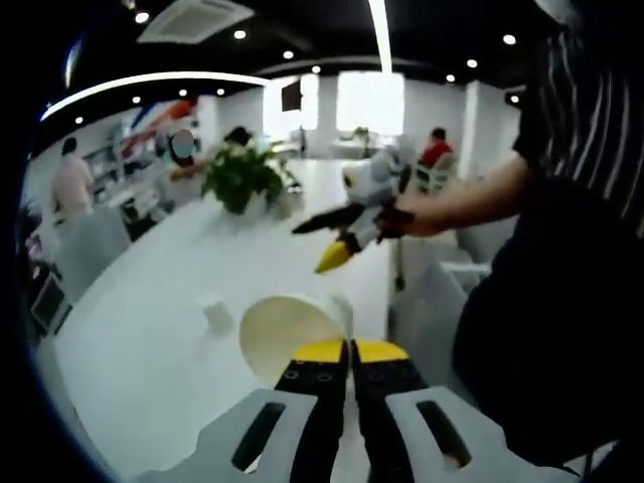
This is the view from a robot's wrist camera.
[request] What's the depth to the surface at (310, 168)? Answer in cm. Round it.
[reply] ~161 cm
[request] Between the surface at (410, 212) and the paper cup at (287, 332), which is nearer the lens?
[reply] the paper cup at (287, 332)
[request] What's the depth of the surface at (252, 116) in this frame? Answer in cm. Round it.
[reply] ~460 cm
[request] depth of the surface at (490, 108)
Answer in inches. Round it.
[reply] ~122 in
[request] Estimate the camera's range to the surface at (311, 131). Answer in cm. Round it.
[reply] ~492 cm
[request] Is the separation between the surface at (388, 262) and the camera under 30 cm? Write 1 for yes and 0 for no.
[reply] 0
